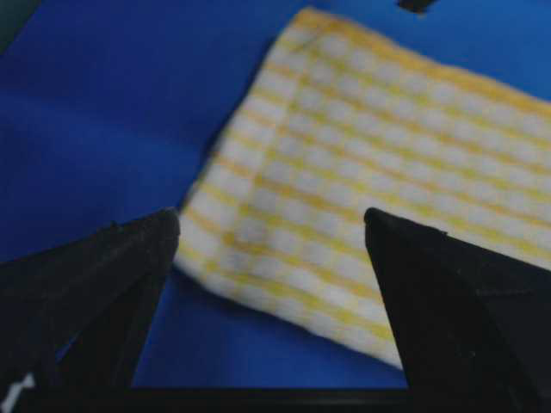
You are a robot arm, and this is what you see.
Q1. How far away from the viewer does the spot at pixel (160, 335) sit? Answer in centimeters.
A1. 20.8

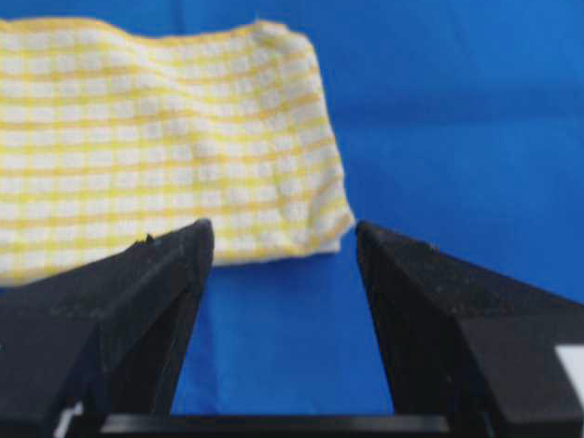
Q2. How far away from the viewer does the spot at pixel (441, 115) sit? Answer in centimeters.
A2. 33.9

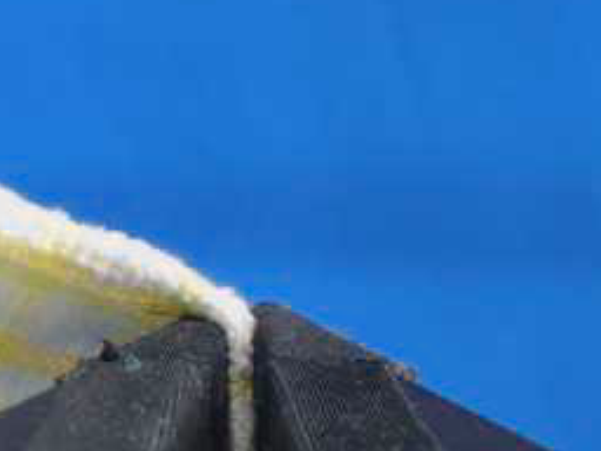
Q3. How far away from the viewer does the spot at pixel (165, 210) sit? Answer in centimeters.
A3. 31.2

